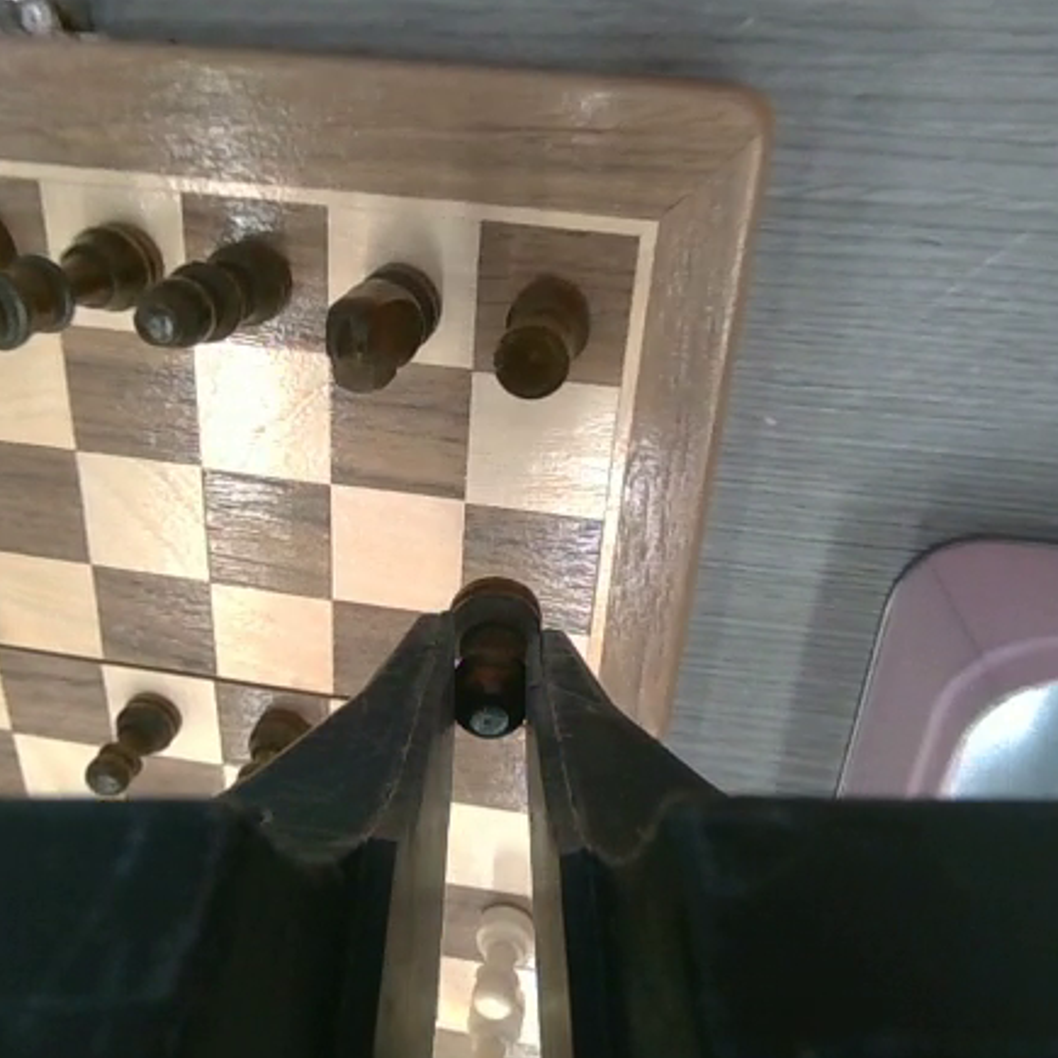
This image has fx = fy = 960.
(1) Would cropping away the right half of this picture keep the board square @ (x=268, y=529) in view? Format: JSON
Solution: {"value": "yes"}
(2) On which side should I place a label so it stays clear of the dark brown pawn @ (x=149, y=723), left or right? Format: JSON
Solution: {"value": "right"}
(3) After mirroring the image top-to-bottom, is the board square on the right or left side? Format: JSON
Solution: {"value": "left"}
